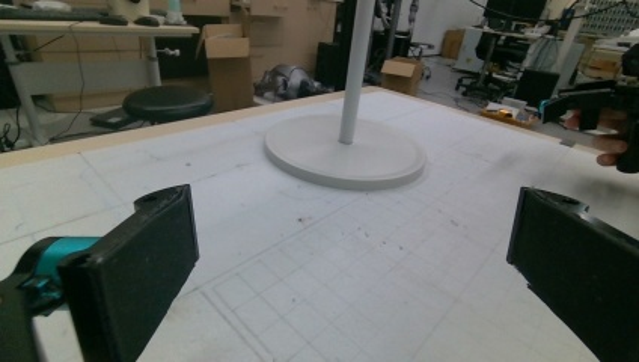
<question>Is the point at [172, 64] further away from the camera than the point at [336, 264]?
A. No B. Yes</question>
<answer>B</answer>
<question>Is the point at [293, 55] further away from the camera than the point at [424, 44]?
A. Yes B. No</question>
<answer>B</answer>
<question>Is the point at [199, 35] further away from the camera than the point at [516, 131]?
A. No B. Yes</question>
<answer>B</answer>
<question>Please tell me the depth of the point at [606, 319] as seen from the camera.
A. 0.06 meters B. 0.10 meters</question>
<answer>A</answer>
